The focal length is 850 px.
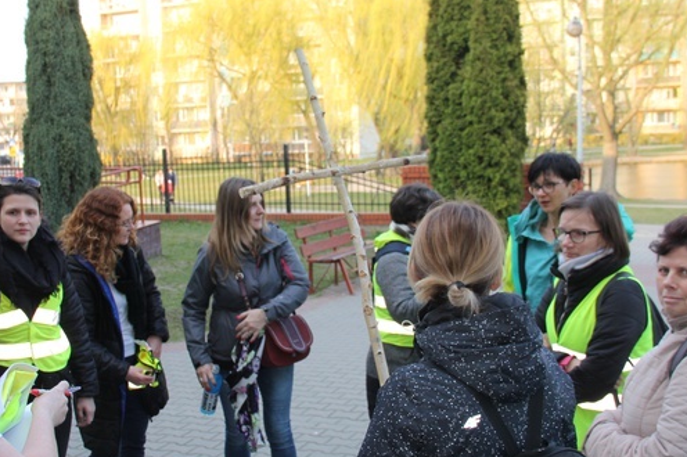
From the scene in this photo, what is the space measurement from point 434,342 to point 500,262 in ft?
1.20

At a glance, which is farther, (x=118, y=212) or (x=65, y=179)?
(x=65, y=179)

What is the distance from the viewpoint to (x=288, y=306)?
15.3 feet

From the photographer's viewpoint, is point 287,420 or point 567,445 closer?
point 567,445

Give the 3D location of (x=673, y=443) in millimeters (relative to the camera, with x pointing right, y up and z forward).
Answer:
(927, -606, 2415)

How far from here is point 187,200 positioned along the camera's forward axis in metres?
23.5

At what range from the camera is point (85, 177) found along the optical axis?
573 inches

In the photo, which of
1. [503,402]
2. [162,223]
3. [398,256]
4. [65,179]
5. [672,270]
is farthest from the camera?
[162,223]

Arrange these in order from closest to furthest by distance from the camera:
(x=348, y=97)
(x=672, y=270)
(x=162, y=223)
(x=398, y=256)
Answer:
(x=672, y=270) < (x=398, y=256) < (x=162, y=223) < (x=348, y=97)

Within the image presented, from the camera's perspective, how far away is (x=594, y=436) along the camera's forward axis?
2.70 metres

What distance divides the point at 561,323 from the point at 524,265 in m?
1.15

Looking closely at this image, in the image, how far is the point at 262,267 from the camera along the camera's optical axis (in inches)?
185

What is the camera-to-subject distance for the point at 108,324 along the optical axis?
4.36m

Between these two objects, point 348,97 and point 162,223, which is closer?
point 162,223

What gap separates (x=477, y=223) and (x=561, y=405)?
55 cm

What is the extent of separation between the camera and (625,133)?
5631 centimetres

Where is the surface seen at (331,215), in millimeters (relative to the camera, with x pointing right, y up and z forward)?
(-272, 293, 19111)

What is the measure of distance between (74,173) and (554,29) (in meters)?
21.7

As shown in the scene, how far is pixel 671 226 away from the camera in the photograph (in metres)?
2.81

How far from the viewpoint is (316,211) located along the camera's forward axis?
20848mm

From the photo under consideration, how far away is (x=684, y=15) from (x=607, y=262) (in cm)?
3002

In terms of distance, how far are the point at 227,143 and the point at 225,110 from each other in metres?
2.30

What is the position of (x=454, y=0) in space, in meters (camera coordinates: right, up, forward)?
(1.89, 3.89, 14.80)
